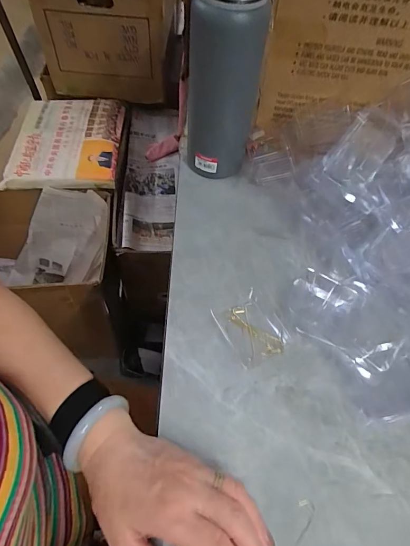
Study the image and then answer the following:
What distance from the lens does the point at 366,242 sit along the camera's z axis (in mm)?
425

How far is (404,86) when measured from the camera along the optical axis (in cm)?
45.4

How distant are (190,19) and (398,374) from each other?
440mm

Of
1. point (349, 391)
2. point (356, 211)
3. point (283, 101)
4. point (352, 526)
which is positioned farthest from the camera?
point (283, 101)

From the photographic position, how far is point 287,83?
471mm

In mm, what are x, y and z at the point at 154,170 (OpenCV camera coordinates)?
(-148, -305, 1049)

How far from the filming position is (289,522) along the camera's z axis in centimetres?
31.0

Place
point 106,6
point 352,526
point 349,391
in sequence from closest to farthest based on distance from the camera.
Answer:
point 352,526 < point 349,391 < point 106,6

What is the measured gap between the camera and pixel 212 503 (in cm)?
26.8

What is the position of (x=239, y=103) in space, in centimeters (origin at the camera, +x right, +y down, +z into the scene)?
(5.0, -24.8, 51.2)

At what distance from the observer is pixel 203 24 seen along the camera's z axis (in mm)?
371

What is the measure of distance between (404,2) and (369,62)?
6.8cm

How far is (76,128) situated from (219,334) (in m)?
0.839

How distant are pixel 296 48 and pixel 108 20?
2.324 ft

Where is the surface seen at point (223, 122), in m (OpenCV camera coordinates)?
(0.029, -0.239, 0.556)

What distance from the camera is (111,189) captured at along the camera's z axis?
0.942 metres

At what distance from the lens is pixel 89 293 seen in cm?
81.7

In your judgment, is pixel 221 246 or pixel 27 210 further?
pixel 27 210

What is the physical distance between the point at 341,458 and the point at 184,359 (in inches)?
6.63

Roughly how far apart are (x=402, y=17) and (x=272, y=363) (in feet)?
1.346

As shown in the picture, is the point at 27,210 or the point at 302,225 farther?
the point at 27,210

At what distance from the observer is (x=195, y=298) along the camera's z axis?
1.372ft
